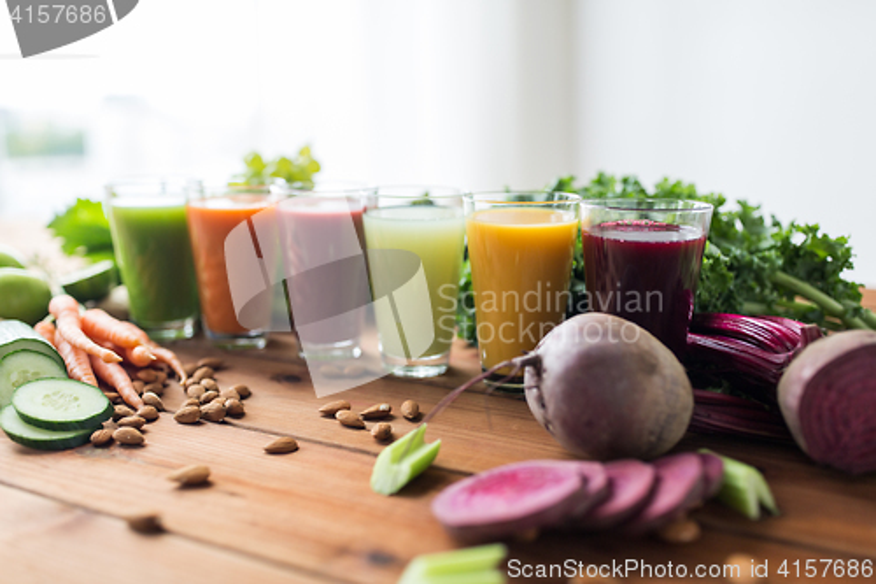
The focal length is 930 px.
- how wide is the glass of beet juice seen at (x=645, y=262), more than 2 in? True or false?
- True
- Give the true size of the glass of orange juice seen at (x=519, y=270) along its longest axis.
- 4.8 in
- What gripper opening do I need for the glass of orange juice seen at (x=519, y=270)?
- 2.4 in
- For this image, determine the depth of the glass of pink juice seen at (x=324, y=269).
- 25.6 in
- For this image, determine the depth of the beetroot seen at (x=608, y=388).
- 18.1 in
